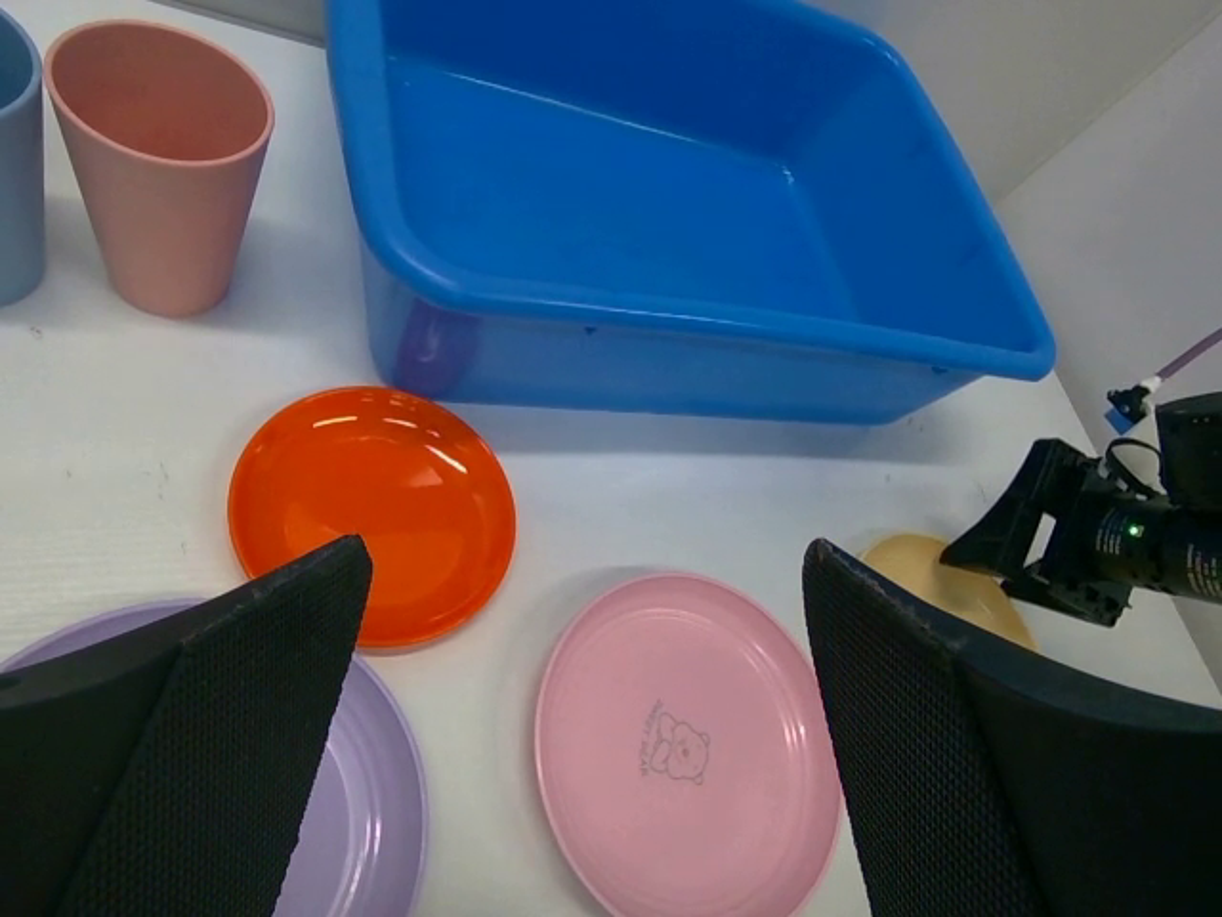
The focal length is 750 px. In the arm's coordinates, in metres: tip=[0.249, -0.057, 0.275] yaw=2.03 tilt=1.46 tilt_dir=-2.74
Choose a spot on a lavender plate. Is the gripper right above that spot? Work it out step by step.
Lavender plate: at (358, 858)
Going straight down, the gripper lands at: (349, 767)
Error right in the image ≈ 0.011 m
Error up in the image ≈ -0.038 m
Image right, in the arm's axes = (cos(yaw), sin(yaw)) = (cos(2.03), sin(2.03)) = (-0.443, 0.896)
Image up, in the arm's axes = (-sin(yaw), cos(yaw)) = (-0.896, -0.443)
Move = error right · image right + error up · image up = 0.011 · (-0.443, 0.896) + (-0.038) · (-0.896, -0.443) = (0.029, 0.027) m
Target = tip + move = (0.249, -0.057) + (0.029, 0.027) = (0.278, -0.030) m
Distance to move = √(0.029² + 0.027²) = 0.040 m
Lined up (within 0.02 m)? 0.040 ≥ 0.02, so no
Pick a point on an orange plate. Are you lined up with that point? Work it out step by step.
Orange plate: at (375, 463)
Going straight down, the gripper lands at: (349, 767)
Error right in the image ≈ -0.017 m (measured parallel to the ground, though from here the point appears right of the landing spot)
Error up in the image ≈ 0.159 m
Image right, in the arm's axes = (cos(yaw), sin(yaw)) = (cos(2.03), sin(2.03)) = (-0.443, 0.896)
Image up, in the arm's axes = (-sin(yaw), cos(yaw)) = (-0.896, -0.443)
Move = error right · image right + error up · image up = -0.017 · (-0.443, 0.896) + 0.159 · (-0.896, -0.443) = (-0.135, -0.086) m
Target = tip + move = (0.249, -0.057) + (-0.135, -0.086) = (0.114, -0.143) m
Distance to move = √((-0.135)² + (-0.086)²) = 0.160 m
Lined up (within 0.02 m)? 0.160 ≥ 0.02, so no
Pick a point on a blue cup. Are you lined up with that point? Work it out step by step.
Blue cup: at (23, 224)
Going straight down, the gripper lands at: (349, 767)
Error right in the image ≈ -0.198 m
Error up in the image ≈ 0.211 m
Image right, in the arm's axes = (cos(yaw), sin(yaw)) = (cos(2.03), sin(2.03)) = (-0.443, 0.896)
Image up, in the arm's axes = (-sin(yaw), cos(yaw)) = (-0.896, -0.443)
Move = error right · image right + error up · image up = -0.198 · (-0.443, 0.896) + 0.211 · (-0.896, -0.443) = (-0.101, -0.271) m
Target = tip + move = (0.249, -0.057) + (-0.101, -0.271) = (0.148, -0.328) m
Distance to move = √((-0.101)² + (-0.271)²) = 0.289 m
Lined up (within 0.02 m)? 0.289 ≥ 0.02, so no
